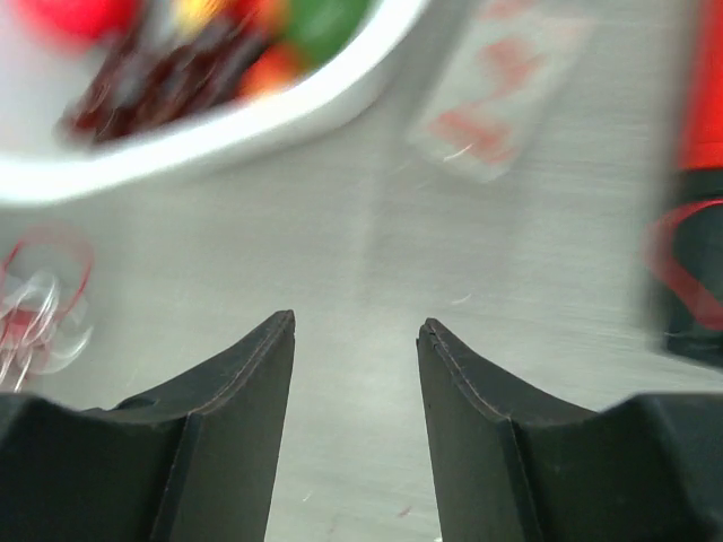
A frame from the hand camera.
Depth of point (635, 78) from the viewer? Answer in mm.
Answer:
298 mm
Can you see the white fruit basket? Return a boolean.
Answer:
true
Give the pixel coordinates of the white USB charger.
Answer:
white USB charger not found
